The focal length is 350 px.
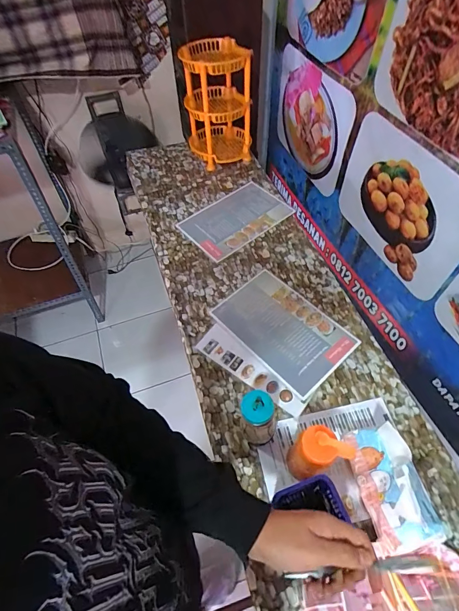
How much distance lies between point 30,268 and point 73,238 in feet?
0.829

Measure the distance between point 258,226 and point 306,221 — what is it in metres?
0.777

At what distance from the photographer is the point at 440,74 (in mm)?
905

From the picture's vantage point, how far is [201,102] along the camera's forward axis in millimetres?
1233

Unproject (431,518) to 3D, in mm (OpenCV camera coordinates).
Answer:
(342, 362, 593)

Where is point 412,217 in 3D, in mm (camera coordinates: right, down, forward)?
(595, -287, 1142)

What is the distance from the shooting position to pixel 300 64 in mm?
1446

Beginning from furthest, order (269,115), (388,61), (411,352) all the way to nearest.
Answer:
(269,115), (411,352), (388,61)

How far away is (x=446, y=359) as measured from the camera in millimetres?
1208

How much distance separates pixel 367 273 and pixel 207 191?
0.729 metres

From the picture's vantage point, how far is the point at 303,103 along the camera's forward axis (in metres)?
1.541

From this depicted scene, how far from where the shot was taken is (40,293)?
1776 mm

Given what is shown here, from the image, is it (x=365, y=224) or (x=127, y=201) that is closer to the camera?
(x=365, y=224)

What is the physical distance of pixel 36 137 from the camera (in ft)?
5.048

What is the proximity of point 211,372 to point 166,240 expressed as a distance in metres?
0.462

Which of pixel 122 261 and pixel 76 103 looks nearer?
pixel 76 103

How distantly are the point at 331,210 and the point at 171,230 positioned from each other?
0.800m

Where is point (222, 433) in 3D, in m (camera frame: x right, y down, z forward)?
(-0.014, 0.275, 0.755)

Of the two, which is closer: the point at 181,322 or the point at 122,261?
the point at 181,322

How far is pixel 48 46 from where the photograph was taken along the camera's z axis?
4.004 ft

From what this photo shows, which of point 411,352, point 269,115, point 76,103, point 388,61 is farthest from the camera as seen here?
point 269,115

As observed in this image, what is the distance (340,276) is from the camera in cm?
163.7

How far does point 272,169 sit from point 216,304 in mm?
1317
